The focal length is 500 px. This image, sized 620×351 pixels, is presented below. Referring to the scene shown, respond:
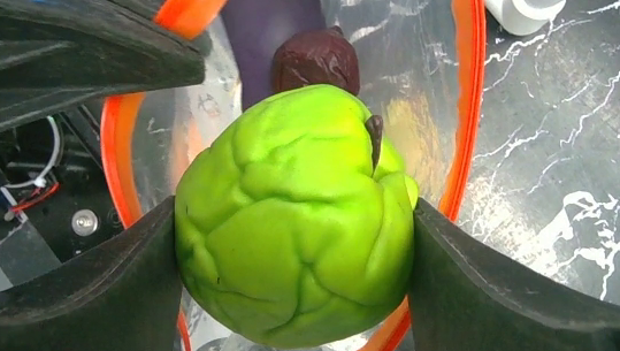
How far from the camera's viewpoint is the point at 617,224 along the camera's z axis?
0.348m

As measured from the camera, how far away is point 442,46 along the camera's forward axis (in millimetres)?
359

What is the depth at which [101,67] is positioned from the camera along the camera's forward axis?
12.3 cm

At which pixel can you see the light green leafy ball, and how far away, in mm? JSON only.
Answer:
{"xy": [292, 213], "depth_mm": 108}

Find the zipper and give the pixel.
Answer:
(465,12)

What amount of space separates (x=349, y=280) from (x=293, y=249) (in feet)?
0.047

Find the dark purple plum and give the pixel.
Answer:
[269,12]

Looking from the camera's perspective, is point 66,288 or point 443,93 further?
point 443,93

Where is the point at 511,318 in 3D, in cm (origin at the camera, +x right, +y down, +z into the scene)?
(2.8, 2.0, 7.2)

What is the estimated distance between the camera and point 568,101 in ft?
1.153

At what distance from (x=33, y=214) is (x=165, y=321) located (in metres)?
0.317

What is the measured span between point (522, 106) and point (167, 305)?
31.0cm

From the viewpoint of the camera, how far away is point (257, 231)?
11.0 centimetres

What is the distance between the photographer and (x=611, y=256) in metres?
0.348

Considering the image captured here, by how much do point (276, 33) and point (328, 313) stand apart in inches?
8.13

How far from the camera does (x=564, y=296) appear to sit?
0.079 m

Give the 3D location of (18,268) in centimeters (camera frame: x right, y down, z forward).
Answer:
(-22.5, 7.2, 38.4)

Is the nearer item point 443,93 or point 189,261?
point 189,261

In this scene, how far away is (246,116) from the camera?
0.122 metres

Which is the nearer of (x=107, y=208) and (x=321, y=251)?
(x=321, y=251)
